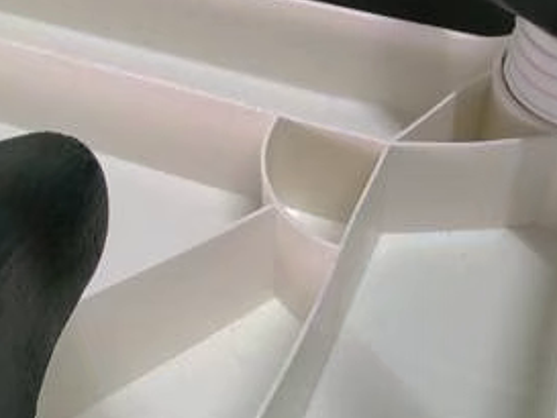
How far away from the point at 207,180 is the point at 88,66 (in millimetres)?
50

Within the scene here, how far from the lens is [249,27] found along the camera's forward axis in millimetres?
277

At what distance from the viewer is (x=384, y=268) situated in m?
0.229

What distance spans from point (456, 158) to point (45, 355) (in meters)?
0.153

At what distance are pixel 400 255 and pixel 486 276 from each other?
0.92 inches

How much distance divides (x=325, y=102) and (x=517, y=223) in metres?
0.078

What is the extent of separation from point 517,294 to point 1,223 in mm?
172

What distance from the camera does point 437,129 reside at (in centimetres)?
23.8

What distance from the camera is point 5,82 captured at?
266 millimetres

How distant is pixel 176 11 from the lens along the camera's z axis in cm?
28.4

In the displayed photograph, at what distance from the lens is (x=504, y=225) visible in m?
0.236

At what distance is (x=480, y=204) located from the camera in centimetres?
23.1

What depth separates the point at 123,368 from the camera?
211 millimetres

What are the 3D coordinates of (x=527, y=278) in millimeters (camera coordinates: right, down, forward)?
(66, 18, 224)

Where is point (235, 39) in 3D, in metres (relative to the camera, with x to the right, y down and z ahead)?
(-0.015, -0.058, 0.282)

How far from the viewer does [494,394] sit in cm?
20.5

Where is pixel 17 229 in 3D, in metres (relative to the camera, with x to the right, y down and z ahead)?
(-0.024, 0.002, 0.076)

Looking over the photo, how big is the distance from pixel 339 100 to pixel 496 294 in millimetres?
89
